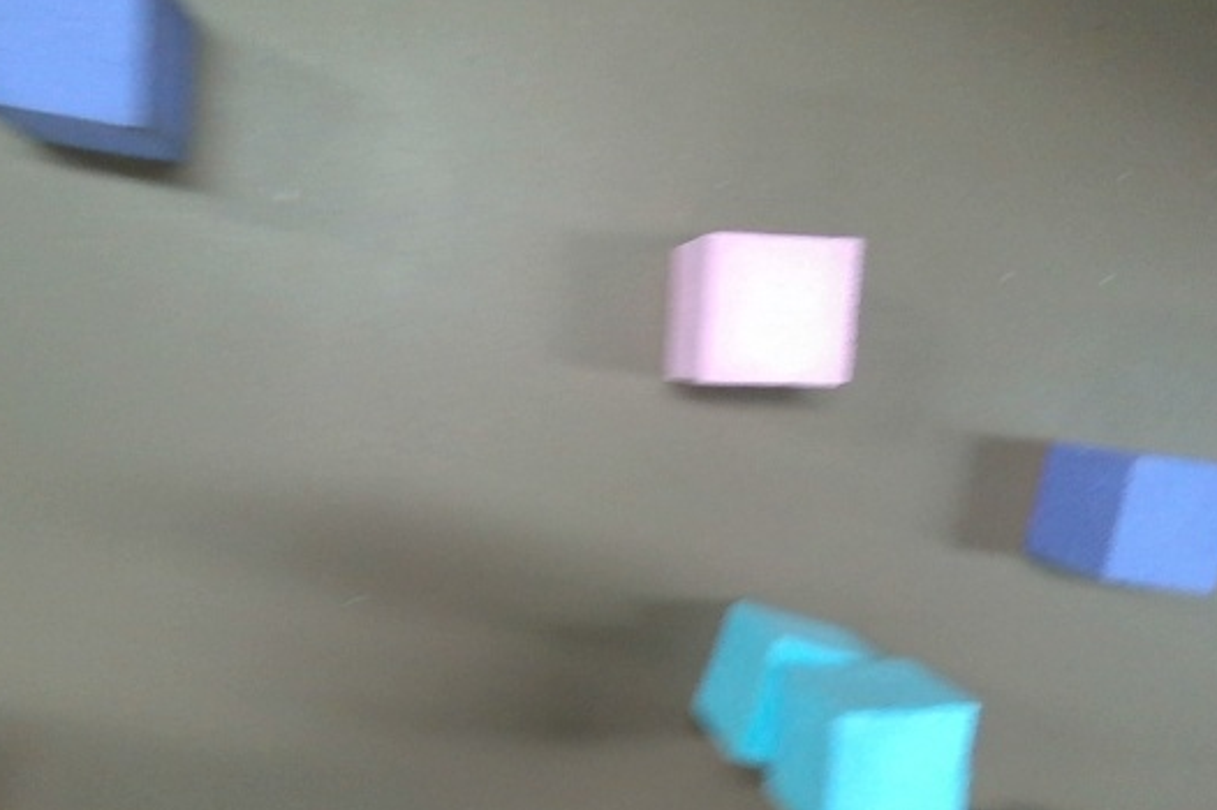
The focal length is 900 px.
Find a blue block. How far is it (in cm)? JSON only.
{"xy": [873, 767], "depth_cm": 32.7}
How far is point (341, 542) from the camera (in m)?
0.41
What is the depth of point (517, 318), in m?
0.41
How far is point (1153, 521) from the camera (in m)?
0.41
